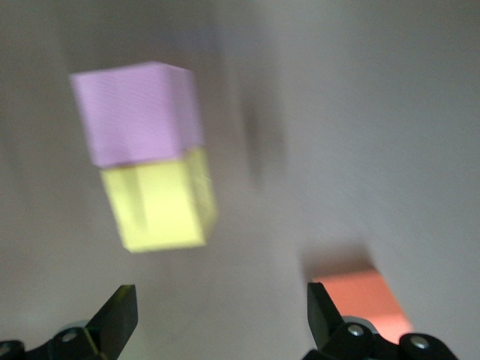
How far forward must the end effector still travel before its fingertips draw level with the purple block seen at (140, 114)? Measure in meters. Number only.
0.031
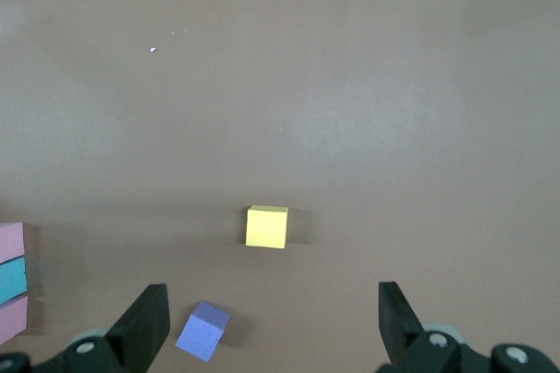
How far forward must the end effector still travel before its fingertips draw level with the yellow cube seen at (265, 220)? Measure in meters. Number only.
0.409
